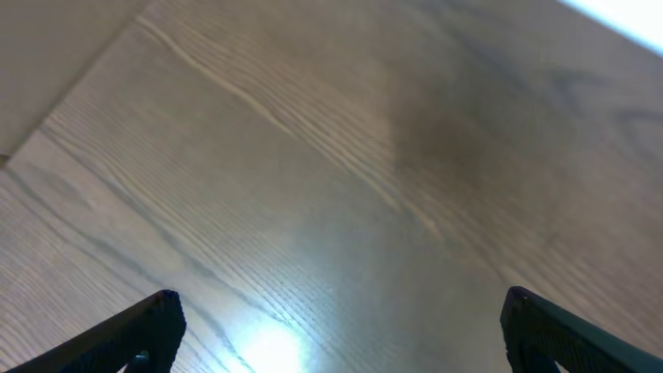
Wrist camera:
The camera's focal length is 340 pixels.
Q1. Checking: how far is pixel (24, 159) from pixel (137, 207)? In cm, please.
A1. about 17.6 cm

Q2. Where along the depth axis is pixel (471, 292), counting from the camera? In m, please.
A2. about 0.381 m

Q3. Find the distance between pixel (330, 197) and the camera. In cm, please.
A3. about 40.9 cm

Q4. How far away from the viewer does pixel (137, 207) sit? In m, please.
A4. about 0.421 m

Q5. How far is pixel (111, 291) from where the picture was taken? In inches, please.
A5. about 16.0 in

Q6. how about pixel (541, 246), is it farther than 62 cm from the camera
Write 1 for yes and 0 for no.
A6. 0

